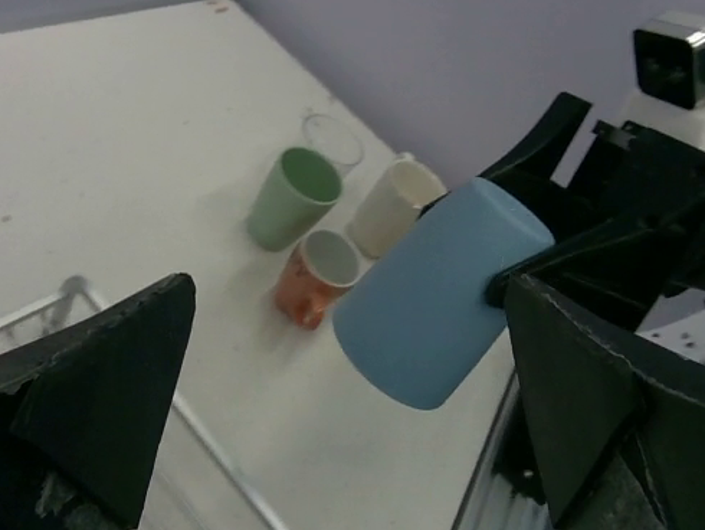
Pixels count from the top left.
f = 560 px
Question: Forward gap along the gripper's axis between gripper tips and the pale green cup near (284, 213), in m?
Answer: 0.307 m.

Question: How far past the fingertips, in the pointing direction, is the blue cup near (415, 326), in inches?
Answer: 2.3 in.

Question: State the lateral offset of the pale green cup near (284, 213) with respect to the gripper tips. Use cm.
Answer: Left 8.3 cm.

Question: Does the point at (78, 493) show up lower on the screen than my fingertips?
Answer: Yes.

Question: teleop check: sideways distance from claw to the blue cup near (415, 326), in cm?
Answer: Right 2.8 cm.

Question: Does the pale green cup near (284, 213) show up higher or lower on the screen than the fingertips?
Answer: Higher.

